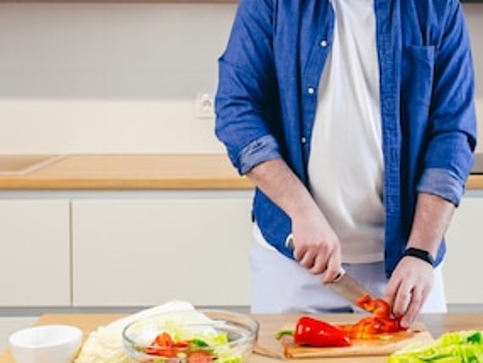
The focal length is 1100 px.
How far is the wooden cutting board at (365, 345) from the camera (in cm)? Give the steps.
Opposite edges: (280, 345), (433, 337)
True size ~ 23.7 cm
Apparent size = sqrt((433 - 280)**2 + (345 - 337)**2) = 153 px
Distance = focal length * true size / apparent size = 1100 * 23.7 / 153 = 170.4 cm
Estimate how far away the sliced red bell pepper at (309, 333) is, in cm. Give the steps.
Opposite edges: (277, 335), (351, 343)
True size ~ 11.6 cm
Apparent size = sqrt((351 - 277)**2 + (343 - 335)**2) = 74 px
Distance = focal length * true size / apparent size = 1100 * 11.6 / 74 = 172.4 cm
